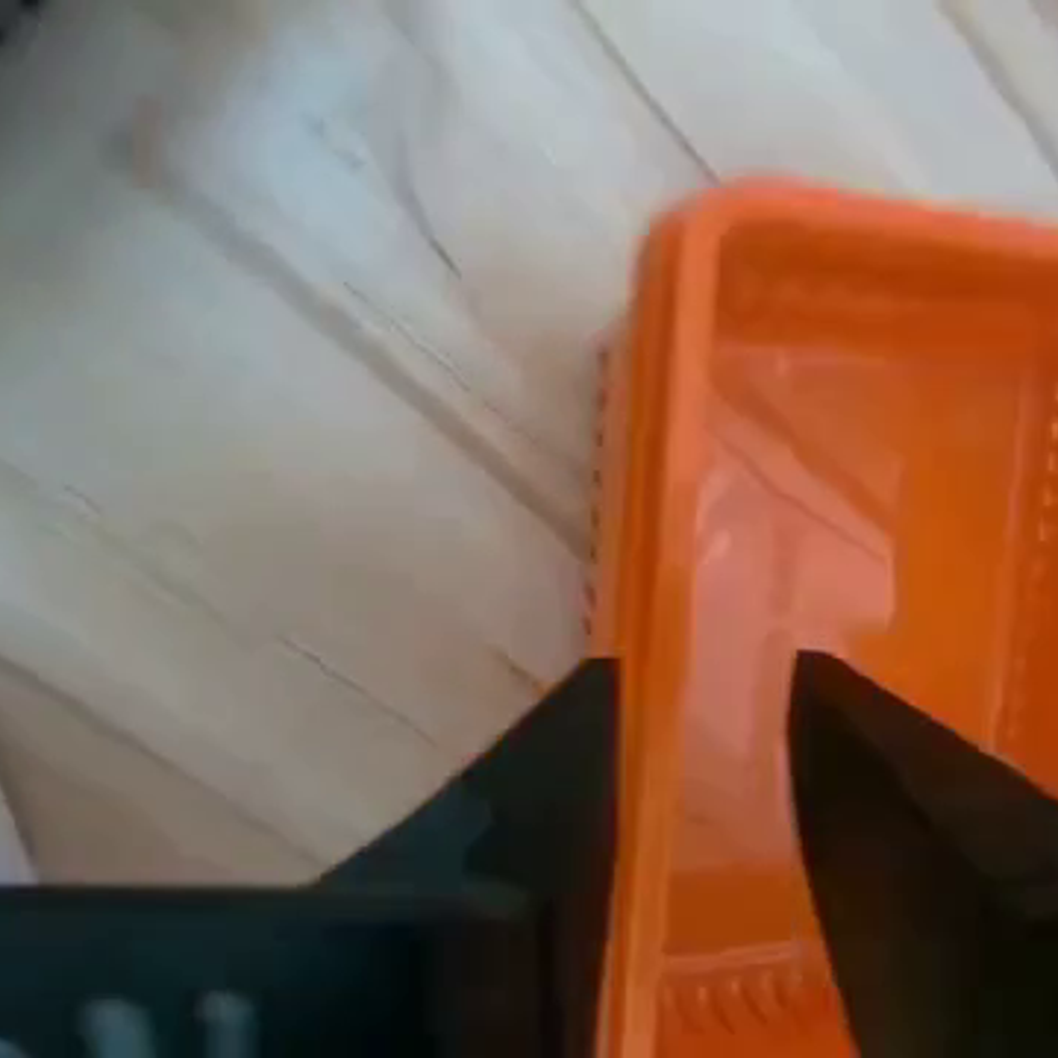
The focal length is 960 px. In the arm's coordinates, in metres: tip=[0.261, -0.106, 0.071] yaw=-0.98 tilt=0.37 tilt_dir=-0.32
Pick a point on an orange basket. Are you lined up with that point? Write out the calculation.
Orange basket: at (977, 427)
Spot straight below the gripper: (648, 657)
Gap right in the image ~ 0.096 m
Gap up in the image ~ 0.028 m
Image right, in the arm's axes = (cos(yaw), sin(yaw)) = (cos(-0.98), sin(-0.98)) = (0.557, -0.830)
Image up, in the arm's axes = (-sin(yaw), cos(yaw)) = (0.830, 0.557)
Move = gap right * image right + gap up * image up = 0.096 * (0.557, -0.830) + 0.028 * (0.830, 0.557) = (0.077, -0.064) m
Target = tip + move = (0.261, -0.106) + (0.077, -0.064) = (0.338, -0.170) m
Length of the move = sqrt(0.077**2 + (-0.064)**2) = 0.100 m
Lined up (within 0.02 m)? 0.100 >= 0.02, so no
